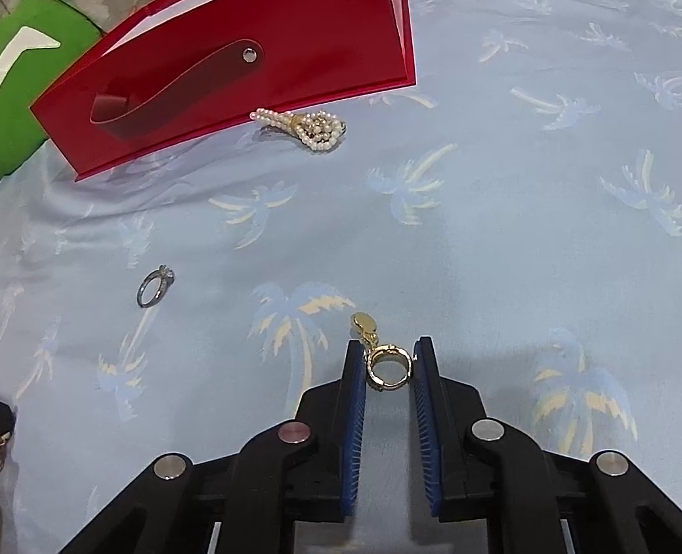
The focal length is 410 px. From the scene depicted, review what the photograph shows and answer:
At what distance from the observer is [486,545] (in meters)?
0.089

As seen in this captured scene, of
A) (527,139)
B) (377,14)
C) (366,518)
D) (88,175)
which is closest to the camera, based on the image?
(366,518)

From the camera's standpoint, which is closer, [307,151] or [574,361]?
[574,361]

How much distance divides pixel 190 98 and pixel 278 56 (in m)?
0.065

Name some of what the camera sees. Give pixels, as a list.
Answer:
- pearl bracelet (306,128)
- silver ring (155,286)
- green cushion (7,89)

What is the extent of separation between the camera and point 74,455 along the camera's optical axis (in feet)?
0.484

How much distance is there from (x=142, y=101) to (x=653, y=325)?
332mm

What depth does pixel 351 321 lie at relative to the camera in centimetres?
14.6

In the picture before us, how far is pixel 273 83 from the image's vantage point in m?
0.248

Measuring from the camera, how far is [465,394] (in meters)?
0.089

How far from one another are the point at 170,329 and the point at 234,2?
18.8cm

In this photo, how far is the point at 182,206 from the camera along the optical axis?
0.731 ft

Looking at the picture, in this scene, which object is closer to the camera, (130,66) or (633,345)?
(633,345)

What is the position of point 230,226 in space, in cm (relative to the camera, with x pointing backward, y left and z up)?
(-19.8, 5.6, 2.4)

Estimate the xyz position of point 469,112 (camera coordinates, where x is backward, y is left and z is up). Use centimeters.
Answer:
(-20.0, -6.9, 8.9)

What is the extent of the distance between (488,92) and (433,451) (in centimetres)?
20.7

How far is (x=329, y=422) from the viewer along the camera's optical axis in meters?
0.084

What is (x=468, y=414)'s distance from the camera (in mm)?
82
